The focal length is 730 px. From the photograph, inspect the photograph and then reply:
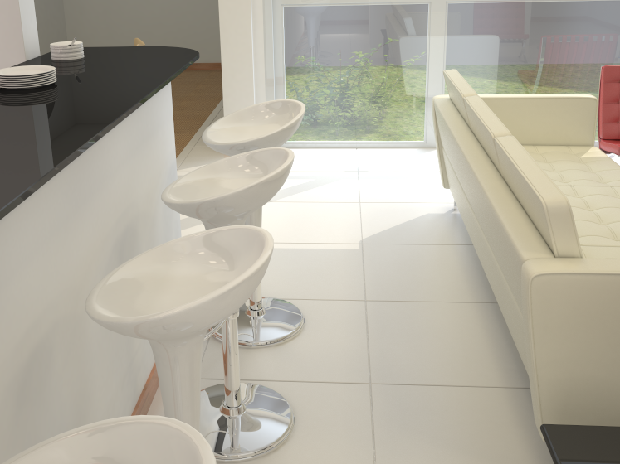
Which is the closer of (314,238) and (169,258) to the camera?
(169,258)

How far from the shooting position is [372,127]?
6.09 m

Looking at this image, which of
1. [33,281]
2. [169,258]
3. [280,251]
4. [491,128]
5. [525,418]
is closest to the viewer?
[33,281]

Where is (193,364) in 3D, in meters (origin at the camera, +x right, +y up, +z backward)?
(-0.28, -0.31, -1.77)

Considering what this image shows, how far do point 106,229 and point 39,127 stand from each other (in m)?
0.45

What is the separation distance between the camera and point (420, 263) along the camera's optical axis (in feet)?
13.2

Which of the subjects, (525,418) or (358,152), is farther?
(358,152)

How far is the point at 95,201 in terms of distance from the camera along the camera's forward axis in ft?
7.15

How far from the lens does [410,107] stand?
6.02 m

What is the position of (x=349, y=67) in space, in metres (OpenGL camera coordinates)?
(0.32, 1.34, -5.91)

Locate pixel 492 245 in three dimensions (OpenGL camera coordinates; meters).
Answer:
(0.72, -0.05, -2.98)

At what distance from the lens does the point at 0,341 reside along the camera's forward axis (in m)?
1.60

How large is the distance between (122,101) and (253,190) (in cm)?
50

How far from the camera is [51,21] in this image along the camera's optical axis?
30.7 ft

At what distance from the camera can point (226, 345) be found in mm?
2604

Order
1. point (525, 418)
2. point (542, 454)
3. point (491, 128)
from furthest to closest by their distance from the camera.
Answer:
1. point (491, 128)
2. point (525, 418)
3. point (542, 454)

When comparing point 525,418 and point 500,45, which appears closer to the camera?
point 525,418

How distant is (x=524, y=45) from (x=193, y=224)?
3066 millimetres

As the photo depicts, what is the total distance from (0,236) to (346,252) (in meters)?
2.73

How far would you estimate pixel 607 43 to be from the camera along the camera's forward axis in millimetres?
5756

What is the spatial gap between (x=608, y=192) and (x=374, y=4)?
2.72 meters

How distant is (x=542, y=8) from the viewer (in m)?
5.68

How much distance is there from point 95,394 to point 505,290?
60.2 inches
